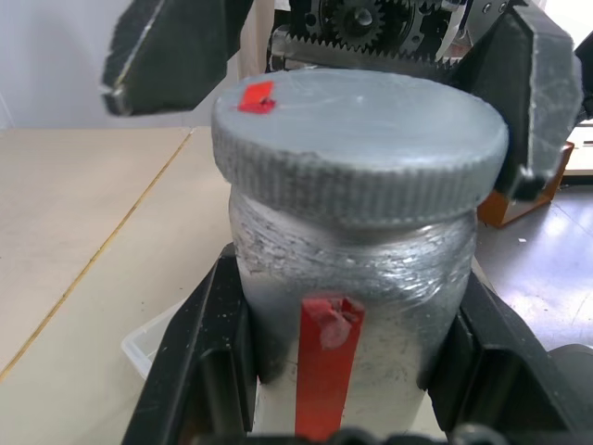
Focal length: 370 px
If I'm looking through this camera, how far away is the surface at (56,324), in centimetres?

Around 30.4 cm.

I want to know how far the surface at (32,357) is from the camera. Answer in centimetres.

Around 27.6 cm.

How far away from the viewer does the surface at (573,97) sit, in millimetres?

Around 60 mm.

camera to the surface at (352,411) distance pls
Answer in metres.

Around 0.071 m.

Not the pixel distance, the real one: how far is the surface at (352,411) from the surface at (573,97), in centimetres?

Around 6.9 cm.

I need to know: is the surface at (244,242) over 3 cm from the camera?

Yes.

